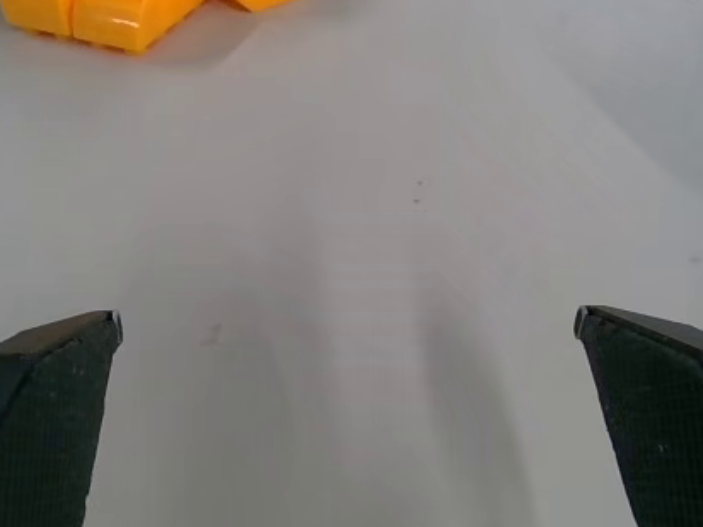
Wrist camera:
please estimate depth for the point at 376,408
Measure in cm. Approx. 14.8 cm.
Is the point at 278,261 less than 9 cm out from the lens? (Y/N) N.
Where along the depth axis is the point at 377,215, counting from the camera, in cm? Approx. 19.6 cm.
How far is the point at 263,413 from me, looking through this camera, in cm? Approx. 14.5 cm.
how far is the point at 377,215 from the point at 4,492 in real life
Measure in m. Approx. 0.145 m.
